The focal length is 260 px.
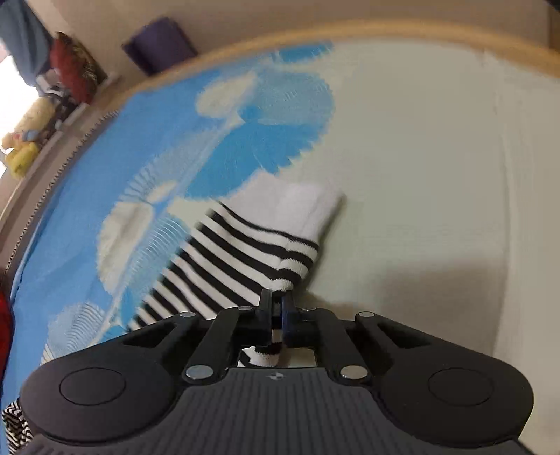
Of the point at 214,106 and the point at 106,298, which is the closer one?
the point at 106,298

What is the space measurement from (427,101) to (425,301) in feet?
0.744

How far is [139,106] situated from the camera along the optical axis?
0.632 m

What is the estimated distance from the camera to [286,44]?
17.96 inches

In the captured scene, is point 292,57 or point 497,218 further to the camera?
point 292,57

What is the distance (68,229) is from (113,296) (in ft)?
1.089

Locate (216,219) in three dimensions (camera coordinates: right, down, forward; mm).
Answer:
(-57, -16, 248)

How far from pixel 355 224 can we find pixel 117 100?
1091 mm

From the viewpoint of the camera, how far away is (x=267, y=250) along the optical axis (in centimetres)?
20.7

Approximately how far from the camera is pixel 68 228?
45.7 centimetres

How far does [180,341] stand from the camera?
0.072 metres

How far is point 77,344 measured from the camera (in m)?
0.263

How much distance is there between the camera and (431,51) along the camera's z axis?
0.941 ft

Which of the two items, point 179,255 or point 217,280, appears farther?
point 179,255

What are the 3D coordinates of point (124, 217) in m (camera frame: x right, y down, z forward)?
(-0.230, -0.027, 0.351)

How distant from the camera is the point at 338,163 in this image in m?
0.238

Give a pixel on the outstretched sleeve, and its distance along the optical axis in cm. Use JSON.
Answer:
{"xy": [252, 252], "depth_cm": 21.2}

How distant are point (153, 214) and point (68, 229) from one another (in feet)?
1.097
